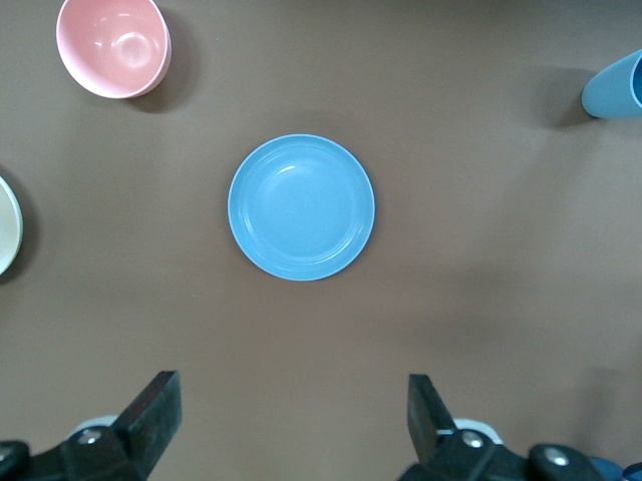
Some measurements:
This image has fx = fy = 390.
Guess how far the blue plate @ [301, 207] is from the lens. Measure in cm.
54.5
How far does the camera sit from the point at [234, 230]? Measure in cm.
53.6
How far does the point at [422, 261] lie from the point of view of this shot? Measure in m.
0.559
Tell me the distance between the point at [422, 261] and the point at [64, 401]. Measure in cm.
60.5
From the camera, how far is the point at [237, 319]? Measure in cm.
58.2
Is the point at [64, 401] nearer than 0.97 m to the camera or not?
Yes.
